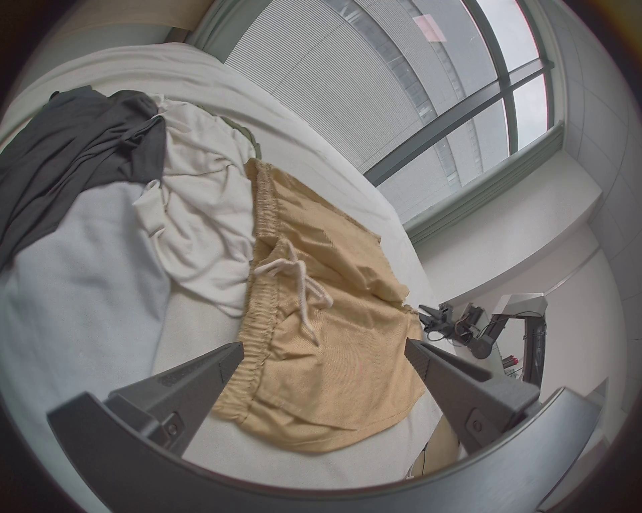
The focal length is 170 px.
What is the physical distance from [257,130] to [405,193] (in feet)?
5.191

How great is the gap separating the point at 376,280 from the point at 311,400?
9.23 inches

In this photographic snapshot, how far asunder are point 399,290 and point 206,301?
0.383 metres

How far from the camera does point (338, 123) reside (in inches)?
41.37

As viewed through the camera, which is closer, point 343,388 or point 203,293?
point 203,293

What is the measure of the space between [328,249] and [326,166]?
0.466 meters

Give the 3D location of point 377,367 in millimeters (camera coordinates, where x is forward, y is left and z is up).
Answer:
(259, -97, -190)

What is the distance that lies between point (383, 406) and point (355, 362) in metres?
0.101

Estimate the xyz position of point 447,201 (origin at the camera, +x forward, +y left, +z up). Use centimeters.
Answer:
(148.6, -129.6, 57.0)

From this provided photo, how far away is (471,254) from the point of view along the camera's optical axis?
151.5 centimetres

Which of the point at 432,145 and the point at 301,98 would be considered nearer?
the point at 301,98

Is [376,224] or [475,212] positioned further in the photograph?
[475,212]

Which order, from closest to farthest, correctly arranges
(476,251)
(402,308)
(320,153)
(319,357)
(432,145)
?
(319,357) < (402,308) < (320,153) < (432,145) < (476,251)

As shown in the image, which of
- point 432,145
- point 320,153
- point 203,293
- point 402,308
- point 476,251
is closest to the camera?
point 203,293

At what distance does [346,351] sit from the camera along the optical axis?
233mm

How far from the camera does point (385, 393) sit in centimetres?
23.8

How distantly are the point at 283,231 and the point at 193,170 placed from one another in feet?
0.407

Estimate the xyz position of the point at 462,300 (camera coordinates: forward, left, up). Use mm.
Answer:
(1630, -1651, -500)

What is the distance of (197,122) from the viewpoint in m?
0.151

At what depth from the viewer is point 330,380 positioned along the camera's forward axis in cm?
18.7

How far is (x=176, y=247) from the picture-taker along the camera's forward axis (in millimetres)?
118

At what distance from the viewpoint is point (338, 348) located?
0.742 ft

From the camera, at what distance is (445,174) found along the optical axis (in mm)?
1398
